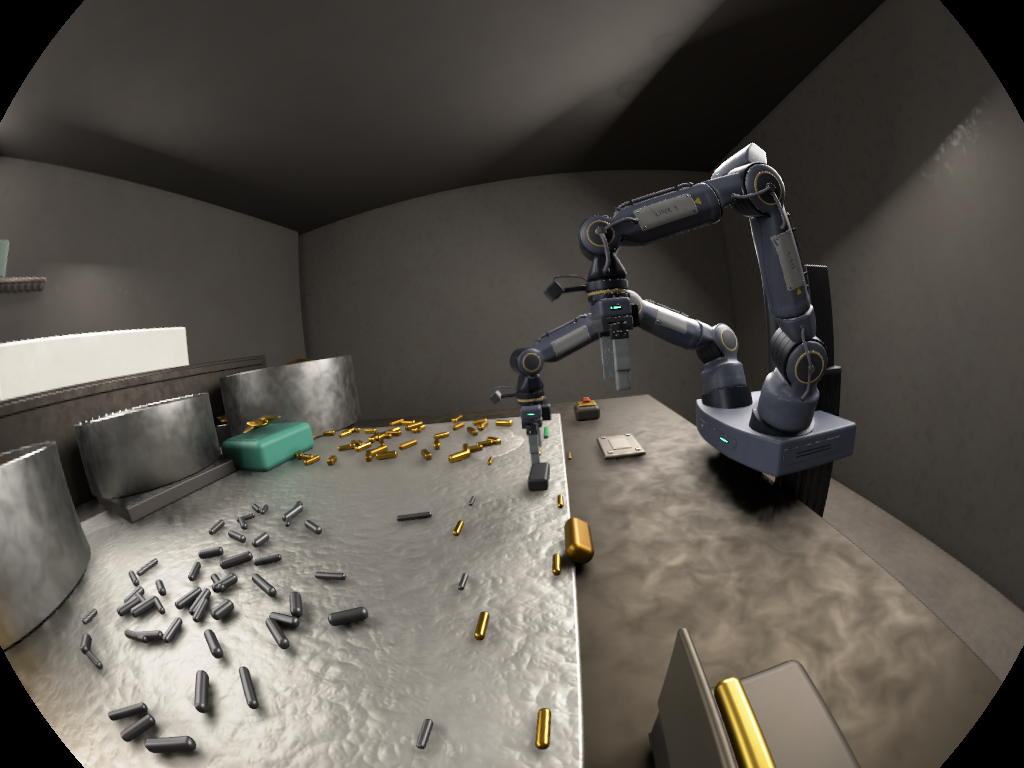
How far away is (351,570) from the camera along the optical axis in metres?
0.529

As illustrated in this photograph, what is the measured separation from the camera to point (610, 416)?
4.901 ft

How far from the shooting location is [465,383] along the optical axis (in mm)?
3354

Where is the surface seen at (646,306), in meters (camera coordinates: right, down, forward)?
(0.357, -0.205, 0.856)

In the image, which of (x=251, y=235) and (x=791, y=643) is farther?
(x=251, y=235)

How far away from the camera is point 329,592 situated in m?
0.460

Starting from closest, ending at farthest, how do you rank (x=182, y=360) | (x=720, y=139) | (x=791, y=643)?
(x=791, y=643) → (x=182, y=360) → (x=720, y=139)

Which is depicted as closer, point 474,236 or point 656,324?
point 656,324

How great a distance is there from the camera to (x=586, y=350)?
318.3 centimetres

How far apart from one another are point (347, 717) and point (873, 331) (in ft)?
8.347

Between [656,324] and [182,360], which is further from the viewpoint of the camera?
[182,360]

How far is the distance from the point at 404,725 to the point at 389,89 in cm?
247.8

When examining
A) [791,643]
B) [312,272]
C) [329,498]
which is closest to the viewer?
[791,643]

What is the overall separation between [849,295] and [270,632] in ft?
9.132

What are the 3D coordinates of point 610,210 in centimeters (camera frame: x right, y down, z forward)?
(94.7, -166.9, 295.6)

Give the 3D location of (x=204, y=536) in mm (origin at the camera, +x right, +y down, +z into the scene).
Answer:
(-797, 395, 583)

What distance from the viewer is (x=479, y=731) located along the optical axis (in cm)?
22.5

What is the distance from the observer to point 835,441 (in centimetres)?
51.8

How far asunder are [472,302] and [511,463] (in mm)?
2449

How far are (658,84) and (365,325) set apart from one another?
11.097ft

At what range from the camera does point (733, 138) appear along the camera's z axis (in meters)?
2.008

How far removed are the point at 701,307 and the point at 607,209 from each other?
1321 mm

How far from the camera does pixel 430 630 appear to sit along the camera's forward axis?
38.8 centimetres
